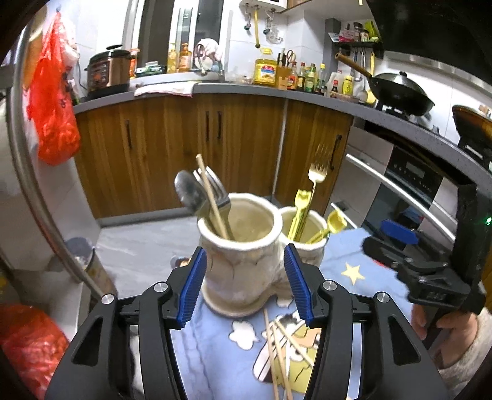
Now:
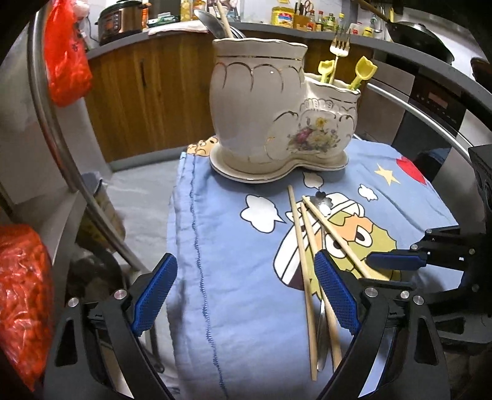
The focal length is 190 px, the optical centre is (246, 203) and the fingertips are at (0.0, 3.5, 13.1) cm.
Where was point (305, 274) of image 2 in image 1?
[273, 374]
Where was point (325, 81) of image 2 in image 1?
[299, 222]
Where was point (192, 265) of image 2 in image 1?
[200, 374]
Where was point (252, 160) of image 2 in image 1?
[235, 302]
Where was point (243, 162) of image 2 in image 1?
[228, 302]
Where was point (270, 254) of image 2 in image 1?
[250, 364]
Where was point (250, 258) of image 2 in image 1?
[236, 367]
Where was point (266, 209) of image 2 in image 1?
[247, 331]
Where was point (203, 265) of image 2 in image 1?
[207, 373]
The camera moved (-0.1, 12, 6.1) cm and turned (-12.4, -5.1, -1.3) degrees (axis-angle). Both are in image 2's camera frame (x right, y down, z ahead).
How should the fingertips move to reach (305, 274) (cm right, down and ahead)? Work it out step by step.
Match in image 1: (273, 374)
Lens distortion: too large to triangulate
Depth by eye ≈ 14.0 cm
Right of the camera ≈ 4.8 cm
Down from the camera ≈ 5.7 cm
Offset = (right, down, depth) - fingertips = (4.8, 5.7, 14.0) - (0.0, 3.5, 13.1) = (4.8, 2.2, 0.9) cm
Would the fingertips close on that exact spot? no
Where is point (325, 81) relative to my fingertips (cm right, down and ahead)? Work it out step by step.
Match in image 1: (299, 222)
Lens distortion: too large to triangulate
Depth by eye ≈ 18.9 cm
Right of the camera ≈ 10.1 cm
Down from the camera ≈ -15.5 cm
Offset = (right, down, depth) - fingertips = (10.1, -15.5, 18.9) - (0.0, 3.5, 13.1) = (10.1, -19.0, 5.8) cm
Would the fingertips close on that exact spot? no
